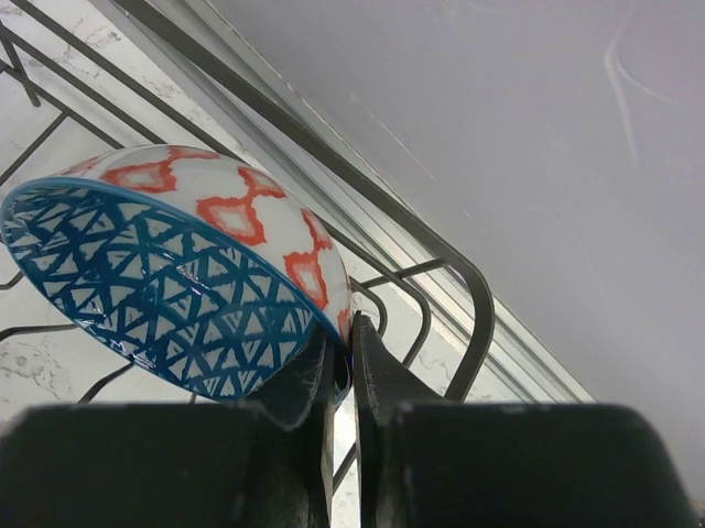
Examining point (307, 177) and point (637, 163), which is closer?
point (637, 163)

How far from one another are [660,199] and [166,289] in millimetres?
205

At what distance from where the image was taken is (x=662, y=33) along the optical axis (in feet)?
0.431

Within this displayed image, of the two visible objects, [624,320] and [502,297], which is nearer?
[624,320]

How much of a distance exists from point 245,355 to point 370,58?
0.163 meters

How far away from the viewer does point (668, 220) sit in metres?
0.180

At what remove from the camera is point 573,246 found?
0.764ft

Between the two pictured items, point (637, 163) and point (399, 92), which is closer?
point (637, 163)

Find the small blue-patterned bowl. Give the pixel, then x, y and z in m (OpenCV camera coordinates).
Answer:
[177,276], at (-0.069, 0.005, 0.171)

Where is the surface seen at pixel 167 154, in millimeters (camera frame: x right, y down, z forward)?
(-50, -30, 118)

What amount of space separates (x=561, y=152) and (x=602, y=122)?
0.025 meters

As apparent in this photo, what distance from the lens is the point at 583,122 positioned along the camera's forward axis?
173 mm

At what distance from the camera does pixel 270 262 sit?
0.104 metres

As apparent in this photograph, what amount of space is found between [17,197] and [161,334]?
0.077 meters

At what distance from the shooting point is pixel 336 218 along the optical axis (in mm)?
268

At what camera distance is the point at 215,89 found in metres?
0.245

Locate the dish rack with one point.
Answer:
(476,288)

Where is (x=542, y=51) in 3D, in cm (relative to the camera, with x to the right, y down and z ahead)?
(7.3, -8.1, 16.1)

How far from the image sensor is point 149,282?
0.169m
